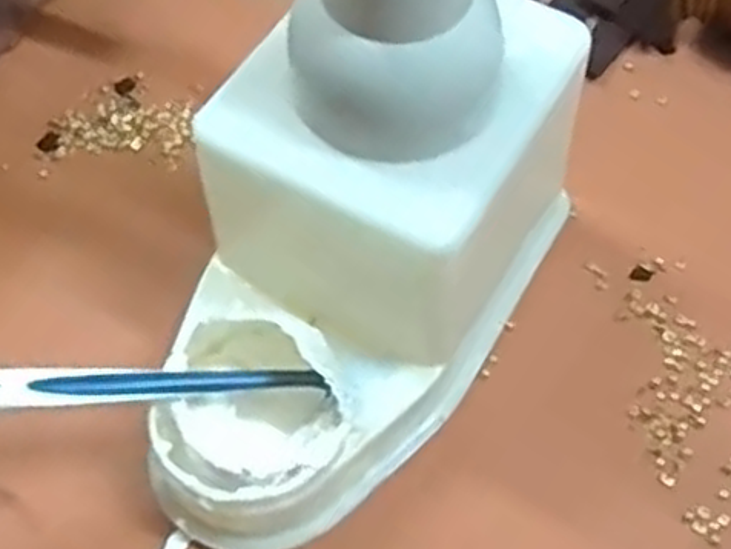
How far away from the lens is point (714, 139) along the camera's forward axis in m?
0.462

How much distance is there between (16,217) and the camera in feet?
1.470

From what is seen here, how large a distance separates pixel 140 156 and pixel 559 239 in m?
0.188

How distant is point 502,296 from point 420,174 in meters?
0.110

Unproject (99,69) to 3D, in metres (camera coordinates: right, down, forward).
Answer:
(-0.121, -0.094, 0.484)

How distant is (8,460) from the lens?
38.8 centimetres

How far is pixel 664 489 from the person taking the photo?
0.377m

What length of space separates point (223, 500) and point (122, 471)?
0.209 ft

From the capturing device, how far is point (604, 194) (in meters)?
0.445

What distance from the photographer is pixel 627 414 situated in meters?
0.391

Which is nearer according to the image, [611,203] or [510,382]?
[510,382]

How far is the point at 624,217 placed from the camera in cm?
43.9

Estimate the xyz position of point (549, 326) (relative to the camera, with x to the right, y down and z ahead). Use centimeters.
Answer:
(7.5, 2.1, 41.5)

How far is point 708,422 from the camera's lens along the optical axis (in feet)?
1.272

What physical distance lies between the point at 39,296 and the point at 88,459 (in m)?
0.080

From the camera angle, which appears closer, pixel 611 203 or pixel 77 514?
pixel 77 514

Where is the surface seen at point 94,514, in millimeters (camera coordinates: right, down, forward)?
(-98, 87, 388)

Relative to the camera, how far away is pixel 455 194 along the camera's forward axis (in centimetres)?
31.6

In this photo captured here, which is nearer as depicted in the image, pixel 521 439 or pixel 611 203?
pixel 521 439

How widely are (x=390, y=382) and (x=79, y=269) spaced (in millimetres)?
154

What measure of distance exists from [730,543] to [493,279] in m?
0.135
